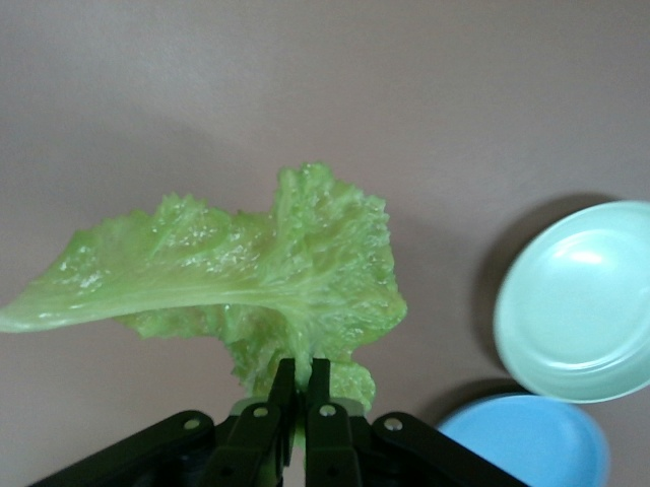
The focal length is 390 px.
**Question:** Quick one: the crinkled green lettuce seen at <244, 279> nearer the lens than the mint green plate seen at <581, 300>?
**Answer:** yes

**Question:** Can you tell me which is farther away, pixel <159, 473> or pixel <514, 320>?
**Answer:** pixel <514, 320>

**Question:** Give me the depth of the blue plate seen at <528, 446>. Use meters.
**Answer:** 0.415 m

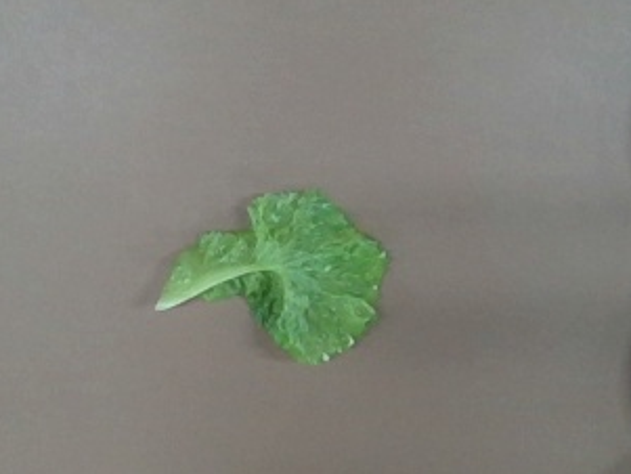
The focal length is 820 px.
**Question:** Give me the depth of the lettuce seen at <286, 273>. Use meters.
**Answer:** 0.604 m

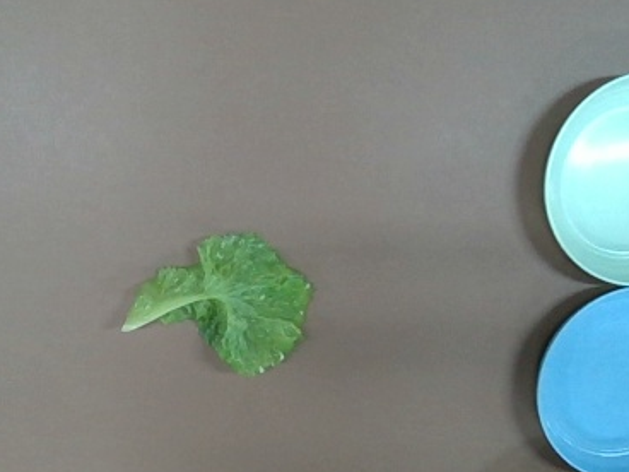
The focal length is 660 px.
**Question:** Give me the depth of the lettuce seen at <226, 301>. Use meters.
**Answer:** 0.595 m

